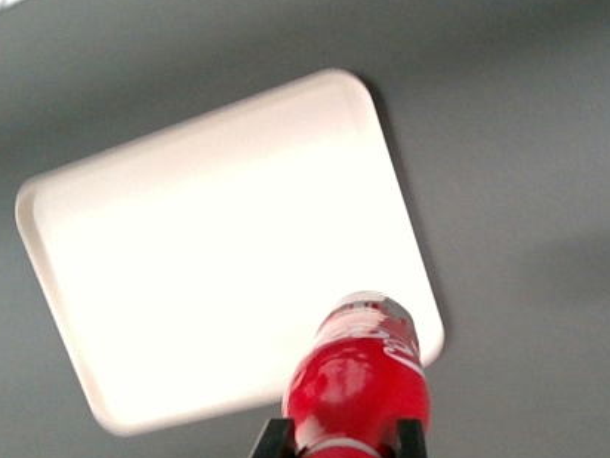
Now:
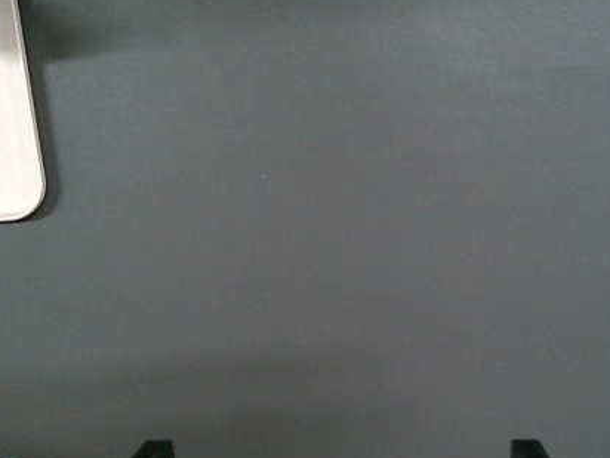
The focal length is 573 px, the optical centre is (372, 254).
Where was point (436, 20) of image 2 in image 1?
out of view
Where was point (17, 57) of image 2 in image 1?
[401, 206]
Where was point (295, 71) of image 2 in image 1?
out of view
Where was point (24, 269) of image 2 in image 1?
[438, 411]
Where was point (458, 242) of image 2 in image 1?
out of view
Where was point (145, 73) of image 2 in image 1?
[538, 193]
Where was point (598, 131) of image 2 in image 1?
out of view
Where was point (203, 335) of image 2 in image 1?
out of view
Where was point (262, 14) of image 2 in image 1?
out of view
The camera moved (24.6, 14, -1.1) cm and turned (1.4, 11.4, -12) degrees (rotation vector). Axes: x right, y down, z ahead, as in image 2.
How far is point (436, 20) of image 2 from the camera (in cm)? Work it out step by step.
Same point in image 1: out of view, so can't triangulate
Depth ≈ 48.6 cm
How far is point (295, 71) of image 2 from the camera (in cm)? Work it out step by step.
Same point in image 1: out of view, so can't triangulate
Depth ≈ 49.4 cm
